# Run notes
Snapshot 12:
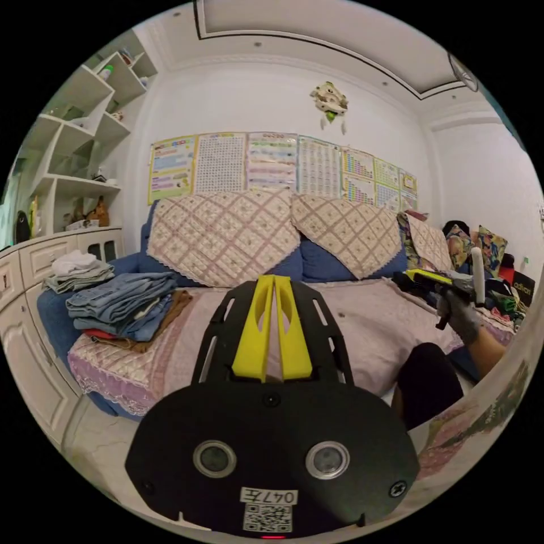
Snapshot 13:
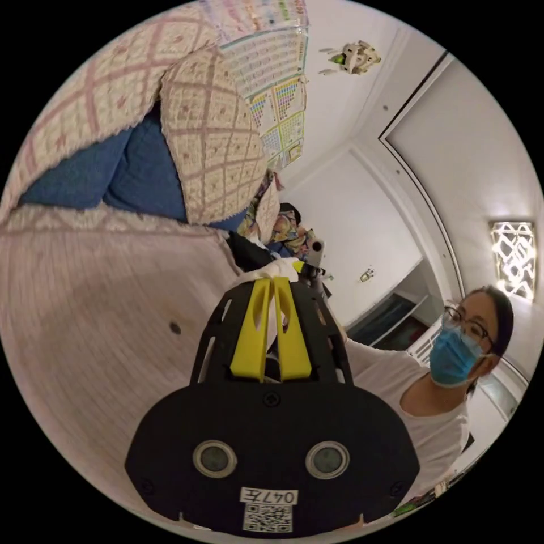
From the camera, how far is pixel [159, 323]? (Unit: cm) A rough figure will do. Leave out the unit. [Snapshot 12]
48

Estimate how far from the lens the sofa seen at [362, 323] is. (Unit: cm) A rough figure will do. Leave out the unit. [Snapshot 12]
58

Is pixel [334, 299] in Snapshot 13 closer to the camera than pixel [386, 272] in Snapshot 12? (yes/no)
no

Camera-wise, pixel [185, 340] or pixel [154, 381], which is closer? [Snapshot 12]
pixel [154, 381]

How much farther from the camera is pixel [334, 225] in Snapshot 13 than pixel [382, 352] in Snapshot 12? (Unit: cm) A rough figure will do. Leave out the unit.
211

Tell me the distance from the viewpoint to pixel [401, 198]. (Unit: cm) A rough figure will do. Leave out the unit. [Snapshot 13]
220

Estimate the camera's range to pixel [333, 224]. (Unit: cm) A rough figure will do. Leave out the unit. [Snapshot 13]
253

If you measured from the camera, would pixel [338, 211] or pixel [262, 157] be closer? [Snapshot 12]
pixel [338, 211]

